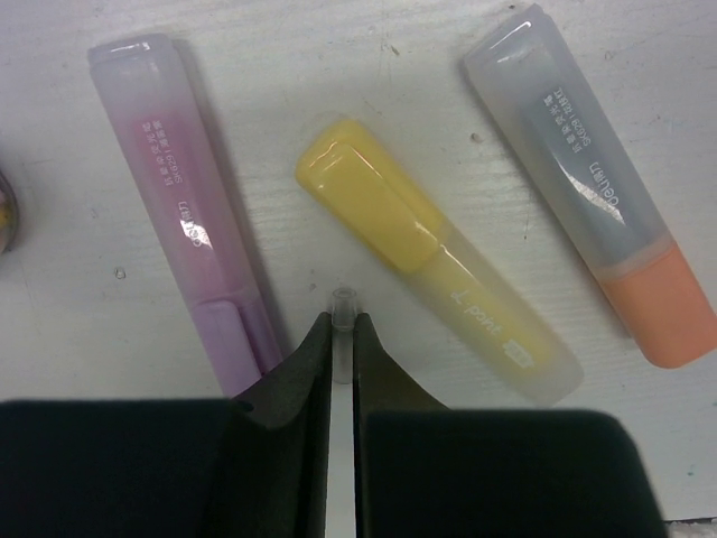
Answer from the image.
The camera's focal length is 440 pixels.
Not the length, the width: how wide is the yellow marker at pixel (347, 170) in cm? 2.2
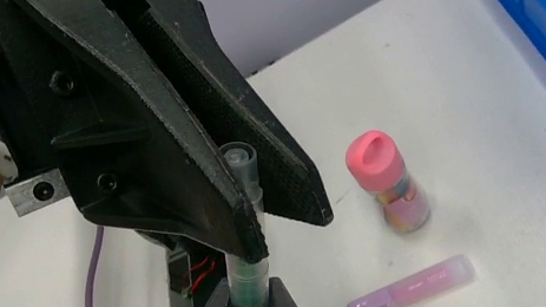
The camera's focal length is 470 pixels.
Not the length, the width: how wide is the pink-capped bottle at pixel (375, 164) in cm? 3.5
